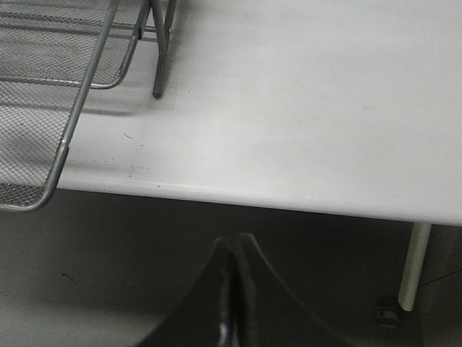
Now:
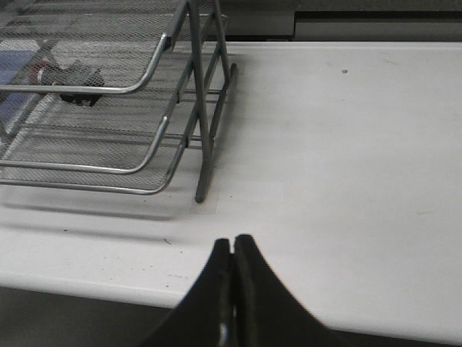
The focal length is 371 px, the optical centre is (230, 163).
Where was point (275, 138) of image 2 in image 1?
[233, 31]
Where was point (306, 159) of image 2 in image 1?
[264, 54]
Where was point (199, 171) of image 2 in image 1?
[155, 65]
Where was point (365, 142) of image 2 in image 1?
[322, 37]
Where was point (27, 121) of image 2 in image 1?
out of view
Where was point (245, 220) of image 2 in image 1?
[203, 115]
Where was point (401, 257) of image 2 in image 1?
[343, 147]
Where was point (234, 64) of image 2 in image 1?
out of view
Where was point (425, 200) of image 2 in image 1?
[370, 95]
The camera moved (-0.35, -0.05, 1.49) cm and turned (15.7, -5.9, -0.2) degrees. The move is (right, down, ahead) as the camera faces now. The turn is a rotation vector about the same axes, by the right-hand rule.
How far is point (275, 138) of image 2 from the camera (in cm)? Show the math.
Match in image 1: (233, 31)
Lens distortion: small
Corrected for the turn = (233, 31) rotated by (-15.7, 5.9, 0.2) degrees = (271, 138)
Shift in x = 271 - 275 = -4 px, too small to triangulate
Depth by eye ≈ 48.7 cm
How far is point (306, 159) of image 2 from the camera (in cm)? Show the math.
Match in image 1: (264, 54)
Lens distortion: small
Corrected for the turn = (264, 54) rotated by (-15.7, 5.9, 0.2) degrees = (301, 158)
Shift in x = 301 - 306 = -5 px, too small to triangulate
Depth by eye ≈ 45.8 cm
